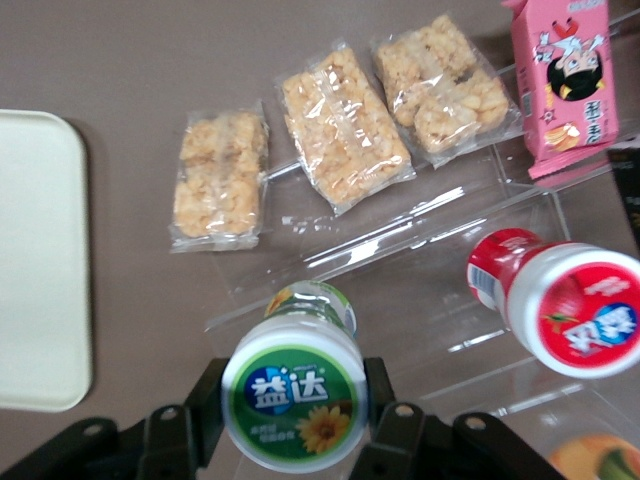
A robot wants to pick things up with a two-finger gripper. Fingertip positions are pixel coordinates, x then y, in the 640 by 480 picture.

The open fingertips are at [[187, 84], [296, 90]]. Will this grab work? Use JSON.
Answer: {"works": false, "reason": "misses"}

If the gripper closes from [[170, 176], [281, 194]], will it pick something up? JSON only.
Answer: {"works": true}

